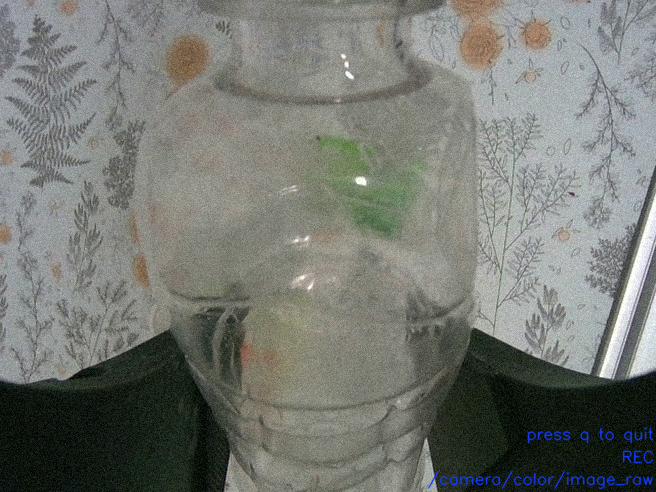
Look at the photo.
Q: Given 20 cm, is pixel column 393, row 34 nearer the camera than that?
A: Nope
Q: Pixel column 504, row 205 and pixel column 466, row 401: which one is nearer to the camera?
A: Pixel column 466, row 401
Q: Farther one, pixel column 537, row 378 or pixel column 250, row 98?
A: Pixel column 250, row 98
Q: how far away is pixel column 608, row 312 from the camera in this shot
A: About 29.0 cm
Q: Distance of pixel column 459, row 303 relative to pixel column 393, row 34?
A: About 22.0 cm
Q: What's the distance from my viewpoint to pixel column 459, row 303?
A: About 32.2 cm
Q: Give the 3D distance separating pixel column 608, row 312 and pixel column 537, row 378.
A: About 28.0 cm
